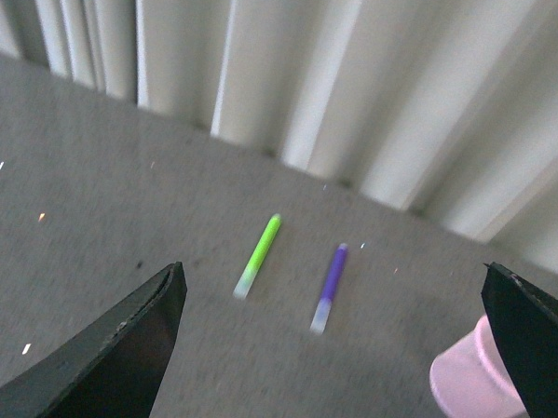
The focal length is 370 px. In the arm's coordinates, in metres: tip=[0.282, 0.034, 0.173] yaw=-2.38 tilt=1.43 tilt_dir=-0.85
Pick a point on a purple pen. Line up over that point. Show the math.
Purple pen: at (319, 320)
Spot straight below the gripper: below the image
Gap right in the image ≈ 0.096 m
Gap up in the image ≈ 0.183 m
Image right, in the arm's axes = (cos(yaw), sin(yaw)) = (cos(-2.38), sin(-2.38)) = (-0.724, -0.690)
Image up, in the arm's axes = (-sin(yaw), cos(yaw)) = (0.690, -0.724)
Move = gap right × image right + gap up × image up = 0.096 × (-0.724, -0.690) + 0.183 × (0.690, -0.724) = (0.057, -0.199) m
Target = tip + move = (0.282, 0.034) + (0.057, -0.199) = (0.339, -0.165) m
Distance to move = √(0.057² + (-0.199)²) = 0.207 m
Lined up already (within 0.02 m)? 0.207 ≥ 0.02, so no
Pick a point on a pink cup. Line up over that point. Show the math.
Pink cup: at (470, 381)
Spot straight below the gripper: below the image
Gap right in the image ≈ 0.225 m
Gap up in the image ≈ 0.101 m
Image right, in the arm's axes = (cos(yaw), sin(yaw)) = (cos(-2.38), sin(-2.38)) = (-0.724, -0.690)
Image up, in the arm's axes = (-sin(yaw), cos(yaw)) = (0.690, -0.724)
Move = gap right × image right + gap up × image up = 0.225 × (-0.724, -0.690) + 0.101 × (0.690, -0.724) = (-0.093, -0.228) m
Target = tip + move = (0.282, 0.034) + (-0.093, -0.228) = (0.189, -0.194) m
Distance to move = √((-0.093)² + (-0.228)²) = 0.246 m
Lined up already (within 0.02 m)? 0.246 ≥ 0.02, so no
